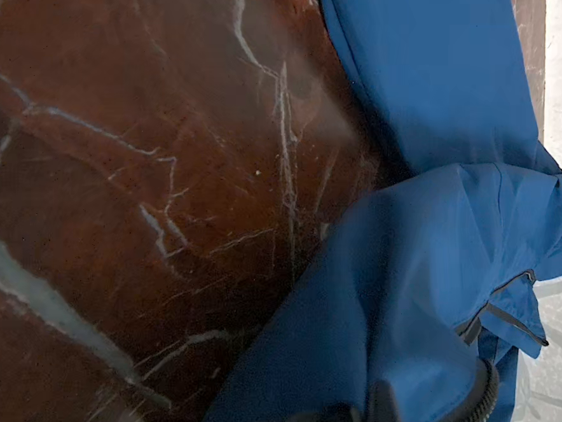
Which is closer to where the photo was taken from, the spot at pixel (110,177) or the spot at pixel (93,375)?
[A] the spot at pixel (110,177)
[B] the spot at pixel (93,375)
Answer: [A]
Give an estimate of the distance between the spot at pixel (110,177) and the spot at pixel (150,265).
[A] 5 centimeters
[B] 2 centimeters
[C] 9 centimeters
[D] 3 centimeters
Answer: [D]
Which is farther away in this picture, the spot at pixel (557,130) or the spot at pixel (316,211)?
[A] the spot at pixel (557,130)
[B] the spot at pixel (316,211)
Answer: [A]
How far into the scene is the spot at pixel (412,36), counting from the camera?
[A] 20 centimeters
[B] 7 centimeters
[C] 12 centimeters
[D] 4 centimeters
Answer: [A]
